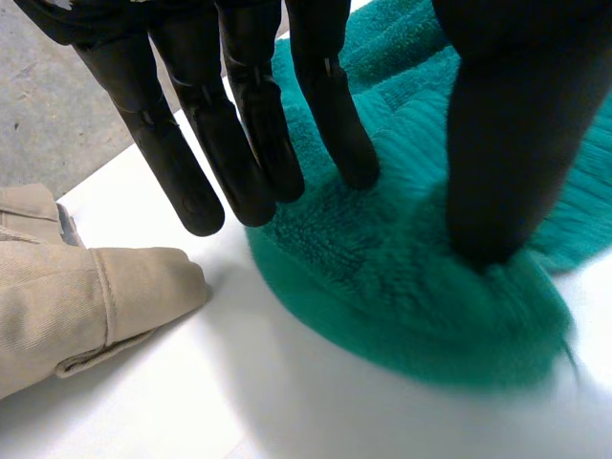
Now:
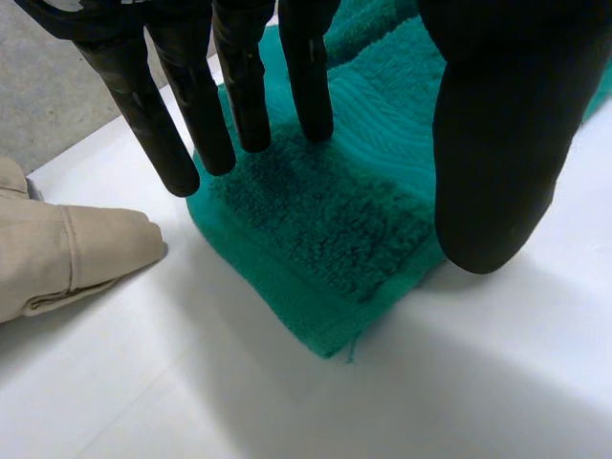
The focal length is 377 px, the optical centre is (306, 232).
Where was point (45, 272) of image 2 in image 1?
[78, 330]
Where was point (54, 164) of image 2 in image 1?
[84, 187]
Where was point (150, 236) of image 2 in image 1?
[191, 279]
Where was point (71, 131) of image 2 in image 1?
[100, 151]
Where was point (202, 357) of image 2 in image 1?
[264, 437]
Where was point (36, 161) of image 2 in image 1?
[68, 183]
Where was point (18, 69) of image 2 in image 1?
[49, 93]
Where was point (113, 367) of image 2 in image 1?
[158, 444]
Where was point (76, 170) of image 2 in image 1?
[106, 193]
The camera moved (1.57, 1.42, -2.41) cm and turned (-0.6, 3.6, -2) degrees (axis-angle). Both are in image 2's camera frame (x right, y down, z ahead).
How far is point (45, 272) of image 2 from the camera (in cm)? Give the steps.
Match in image 1: (78, 330)
Lens distortion: small
With the camera's turn undone = (78, 330) rotated by (0.6, -3.6, 2) degrees = (42, 321)
Parallax in y = 321 − 272 = 49 px
Pixels from centre = 321 − 232 = 89 px
Depth = (focal length × move down − pixels from centre × move ahead) / parallax = (377 × 1.42 − 89 × (-2.41)) / 49 = (535.34 − (-214.49)) / 49 = 749.83 / 49 = 15.3 cm
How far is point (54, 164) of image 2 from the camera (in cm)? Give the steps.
Match in image 1: (84, 187)
Lens distortion: small
With the camera's turn undone = (84, 187) rotated by (0.6, -3.6, 2) degrees = (52, 173)
Parallax in y = 173 − 164 = 9 px, too small to triangulate
Depth ≈ 49.3 cm
